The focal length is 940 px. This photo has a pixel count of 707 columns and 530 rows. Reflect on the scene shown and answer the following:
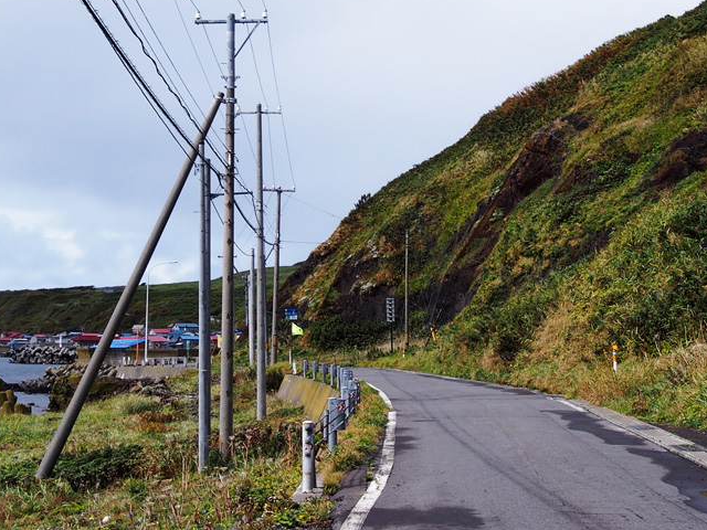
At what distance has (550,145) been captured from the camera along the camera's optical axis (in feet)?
189

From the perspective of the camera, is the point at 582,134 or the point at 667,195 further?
the point at 582,134

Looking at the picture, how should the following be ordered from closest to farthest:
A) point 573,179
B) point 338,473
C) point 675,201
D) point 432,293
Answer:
point 338,473
point 675,201
point 573,179
point 432,293

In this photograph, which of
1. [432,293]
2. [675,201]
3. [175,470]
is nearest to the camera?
[175,470]

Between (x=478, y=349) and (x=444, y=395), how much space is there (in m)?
14.4

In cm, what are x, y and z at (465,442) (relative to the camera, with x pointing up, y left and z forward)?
(-298, -188, 1630)

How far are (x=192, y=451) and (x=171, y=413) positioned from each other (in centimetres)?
1288

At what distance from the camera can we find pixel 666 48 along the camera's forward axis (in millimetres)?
62361

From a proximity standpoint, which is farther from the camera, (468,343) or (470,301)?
(470,301)

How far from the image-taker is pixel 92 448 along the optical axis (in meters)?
19.6

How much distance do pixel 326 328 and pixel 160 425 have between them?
4029cm

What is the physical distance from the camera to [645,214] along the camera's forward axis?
39354 millimetres

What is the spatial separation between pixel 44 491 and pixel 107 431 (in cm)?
1047

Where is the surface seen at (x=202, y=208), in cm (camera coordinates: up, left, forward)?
(105, 278, 1723)

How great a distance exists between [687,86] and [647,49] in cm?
1467

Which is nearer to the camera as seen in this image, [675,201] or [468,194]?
[675,201]

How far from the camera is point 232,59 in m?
23.3

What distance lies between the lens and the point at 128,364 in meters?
75.3

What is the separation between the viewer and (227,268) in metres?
24.1

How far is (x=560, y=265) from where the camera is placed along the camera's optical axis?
1736 inches

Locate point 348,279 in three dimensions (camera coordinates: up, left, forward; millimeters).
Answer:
(-1092, 410, 71988)

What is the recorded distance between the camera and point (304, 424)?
12054mm

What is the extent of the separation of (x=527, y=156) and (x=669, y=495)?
4835cm
